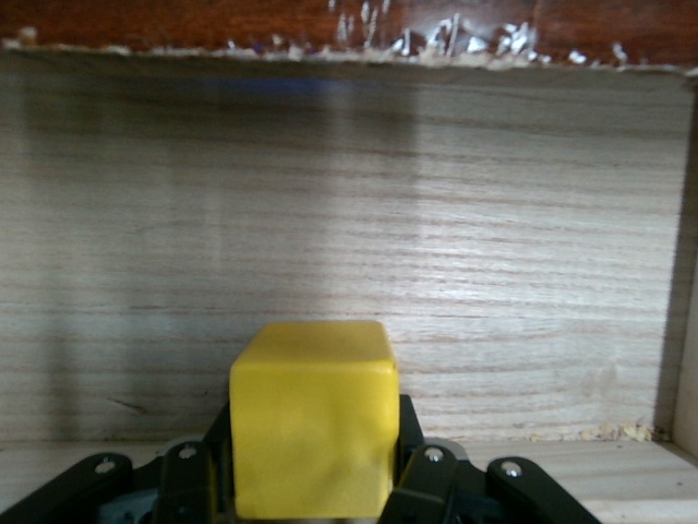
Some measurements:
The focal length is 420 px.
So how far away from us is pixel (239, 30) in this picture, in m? 0.076 m.
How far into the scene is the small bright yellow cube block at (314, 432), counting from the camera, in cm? 12.3 cm.
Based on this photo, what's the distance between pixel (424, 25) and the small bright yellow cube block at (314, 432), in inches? 4.2 in.
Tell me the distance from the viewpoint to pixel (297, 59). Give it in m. 0.079 m.
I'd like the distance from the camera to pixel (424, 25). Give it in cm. 7.8 cm.
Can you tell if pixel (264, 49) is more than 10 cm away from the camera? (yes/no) No.
